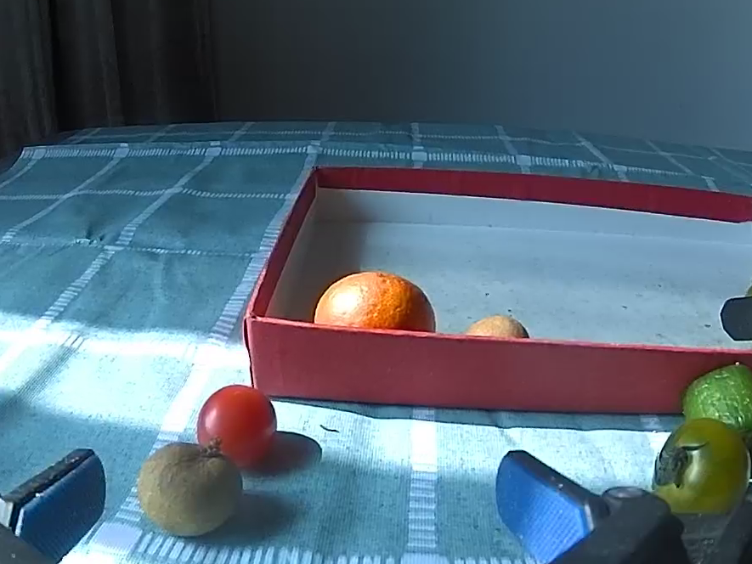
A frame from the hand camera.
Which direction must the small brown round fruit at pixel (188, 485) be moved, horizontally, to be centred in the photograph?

right

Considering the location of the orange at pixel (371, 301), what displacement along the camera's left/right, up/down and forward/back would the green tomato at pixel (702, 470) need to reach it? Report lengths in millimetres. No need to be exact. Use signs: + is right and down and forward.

-93, -49, +68

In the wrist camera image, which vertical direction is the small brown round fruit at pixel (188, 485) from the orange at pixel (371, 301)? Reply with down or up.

down

